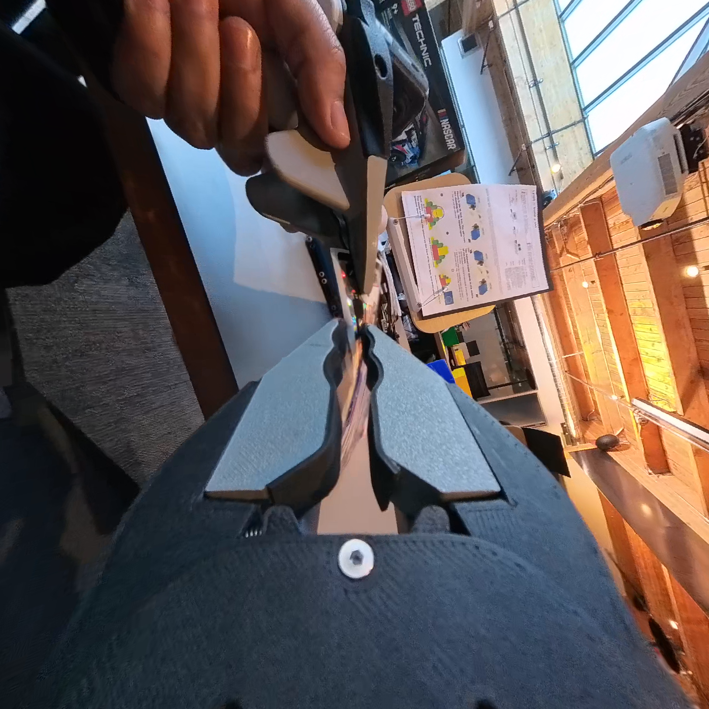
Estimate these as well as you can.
- What's farther from the viewpoint: the spot at x=703, y=404 or the spot at x=442, y=351? Use a full sentence.
- Of the spot at x=703, y=404 and the spot at x=442, y=351, the camera is farther from the spot at x=703, y=404.
- What's farther from the viewpoint: the spot at x=90, y=264 or the spot at x=357, y=93? Use a full sentence.
- Of the spot at x=90, y=264 and the spot at x=357, y=93, the camera is farther from the spot at x=90, y=264.
- What's farther from the viewpoint: the spot at x=642, y=208 or the spot at x=169, y=264? Use a full sentence.
- Of the spot at x=642, y=208 and the spot at x=169, y=264, the camera is farther from the spot at x=642, y=208.
- In this picture, how far from the camera is the spot at x=459, y=533? Use a full sentence.
- The z-distance from the camera to the spot at x=459, y=533 is 60 mm.
- Please estimate how far the spot at x=642, y=208 lies from the spot at x=459, y=533. Use a full sentence.
- The real-world distance between the spot at x=642, y=208 and the spot at x=459, y=533 is approximately 3774 mm.
- Work out how far the spot at x=169, y=264 is from the spot at x=90, y=264. Use a full sentence.
- Between the spot at x=169, y=264 and the spot at x=90, y=264, the distance is 837 mm.
- Using depth, how far is the spot at x=703, y=404 from the spot at x=357, y=93? Use a full sentence.
- The 3D distance between the spot at x=703, y=404 and the spot at x=357, y=93 comes to 5639 mm.
